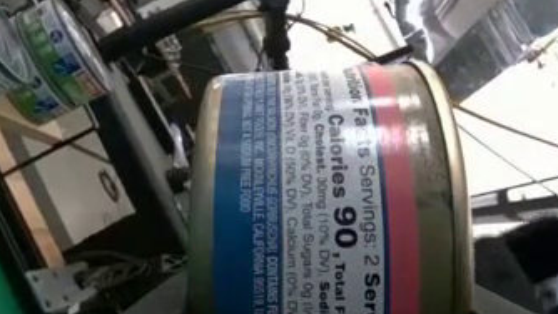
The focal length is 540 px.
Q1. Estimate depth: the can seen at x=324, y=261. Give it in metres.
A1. It's about 0.082m away.

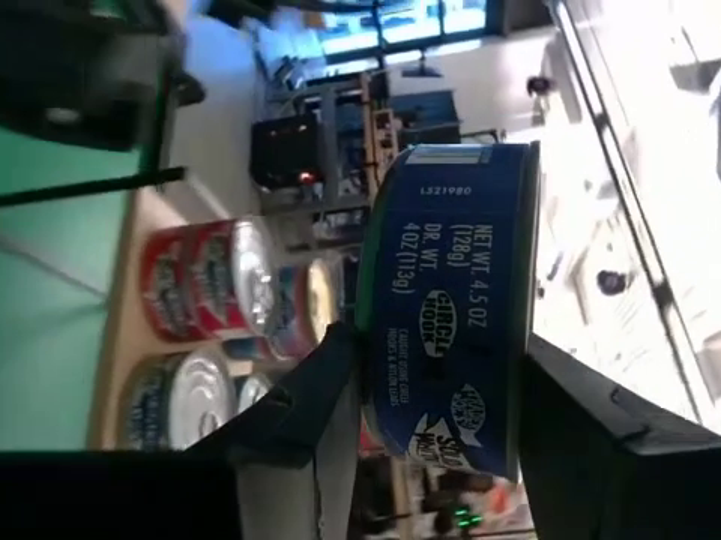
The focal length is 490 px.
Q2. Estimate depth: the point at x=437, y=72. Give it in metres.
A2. It's about 4.529m away.

